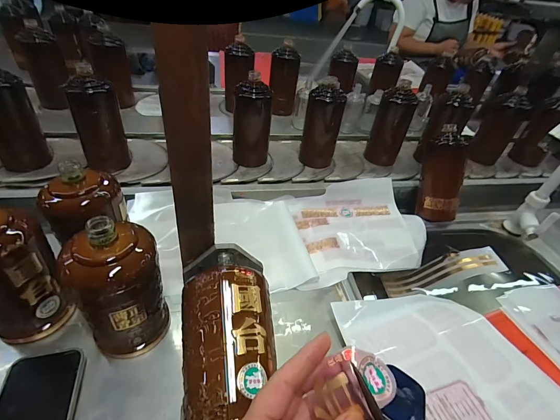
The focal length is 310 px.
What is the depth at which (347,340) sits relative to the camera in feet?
1.345

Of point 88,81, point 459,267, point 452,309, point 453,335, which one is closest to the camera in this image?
point 453,335

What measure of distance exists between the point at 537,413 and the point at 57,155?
0.893 meters

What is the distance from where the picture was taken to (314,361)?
21.1cm

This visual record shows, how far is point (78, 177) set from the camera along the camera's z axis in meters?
0.386

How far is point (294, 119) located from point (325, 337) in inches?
27.31

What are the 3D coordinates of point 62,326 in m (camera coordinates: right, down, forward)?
(-0.288, 0.155, 0.408)

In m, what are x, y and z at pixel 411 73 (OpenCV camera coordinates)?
(0.624, -0.650, 1.463)

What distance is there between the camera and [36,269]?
1.147 feet

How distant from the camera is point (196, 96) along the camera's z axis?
0.256 meters

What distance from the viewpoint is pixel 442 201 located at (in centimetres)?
62.5

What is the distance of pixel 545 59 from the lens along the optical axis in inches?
32.44

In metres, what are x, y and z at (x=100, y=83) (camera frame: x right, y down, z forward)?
(-0.323, -0.227, 0.555)

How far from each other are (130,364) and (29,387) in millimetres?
100

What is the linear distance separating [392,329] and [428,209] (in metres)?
0.299

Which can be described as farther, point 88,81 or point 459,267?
point 459,267

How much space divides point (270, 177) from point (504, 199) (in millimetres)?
574

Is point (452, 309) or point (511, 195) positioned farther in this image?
point (511, 195)

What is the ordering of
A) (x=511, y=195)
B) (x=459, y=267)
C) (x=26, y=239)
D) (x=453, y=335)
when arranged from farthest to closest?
(x=511, y=195), (x=459, y=267), (x=453, y=335), (x=26, y=239)

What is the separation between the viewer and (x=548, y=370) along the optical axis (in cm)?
41.5

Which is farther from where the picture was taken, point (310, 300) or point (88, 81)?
point (88, 81)

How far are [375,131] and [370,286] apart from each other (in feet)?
1.188

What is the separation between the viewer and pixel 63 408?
1.065 feet
